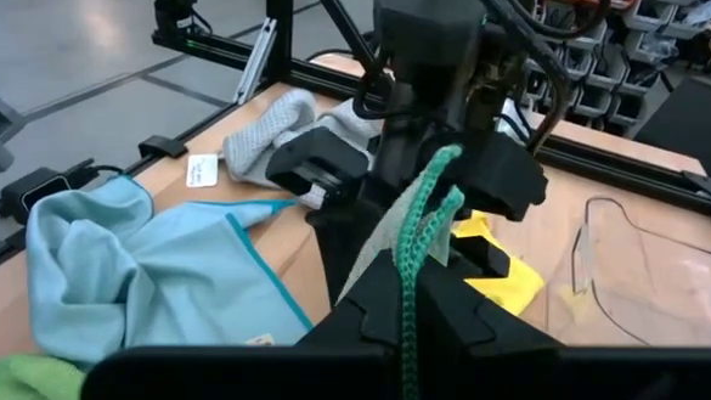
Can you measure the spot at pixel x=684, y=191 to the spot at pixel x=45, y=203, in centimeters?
Approx. 77.7 cm
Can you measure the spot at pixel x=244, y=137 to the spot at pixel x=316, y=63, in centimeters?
Approx. 33.3 cm
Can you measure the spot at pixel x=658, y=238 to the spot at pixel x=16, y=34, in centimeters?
Approx. 348.1 cm
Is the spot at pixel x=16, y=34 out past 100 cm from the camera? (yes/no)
Yes
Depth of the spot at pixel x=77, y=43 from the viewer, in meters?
Approx. 2.571 m
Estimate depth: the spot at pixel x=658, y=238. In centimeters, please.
Approx. 50.0 cm
